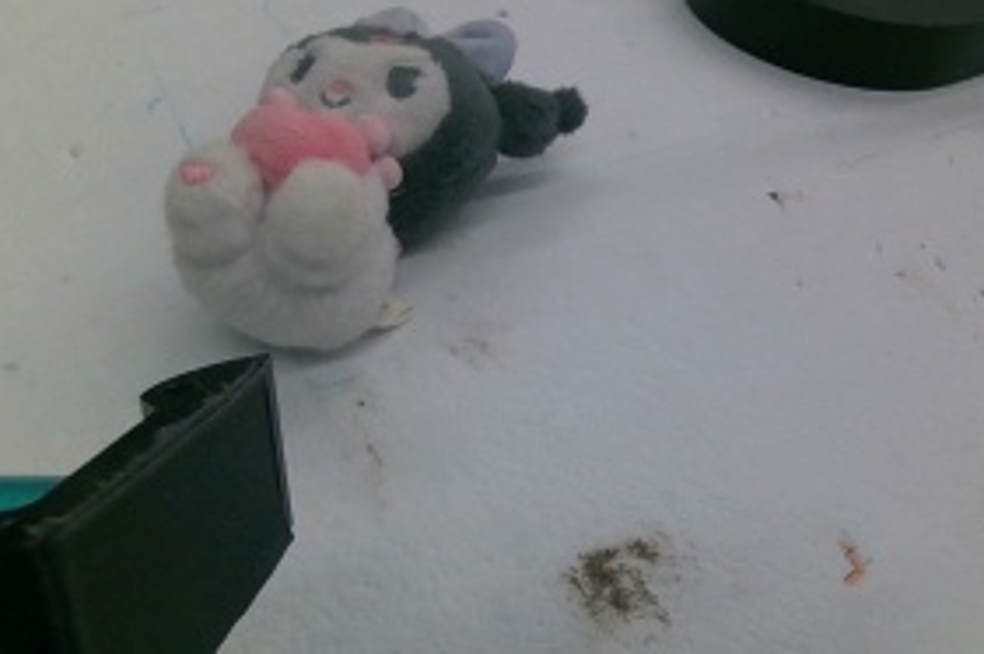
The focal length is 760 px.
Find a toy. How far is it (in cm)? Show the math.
Location: (372, 68)
Edge pixels: (357, 23), (491, 170)
Size in pixels = √((491 - 357)² + (170 - 23)²) = 199 px
Actual size ≈ 5.7 cm
Distance = focal length × actual size / size in pixels = 760 × 5.7 / 199 = 21.8 cm
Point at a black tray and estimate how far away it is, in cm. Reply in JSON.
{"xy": [845, 22], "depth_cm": 31.0}
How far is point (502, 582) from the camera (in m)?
0.164
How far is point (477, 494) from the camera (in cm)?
17.8
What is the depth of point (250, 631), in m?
0.151
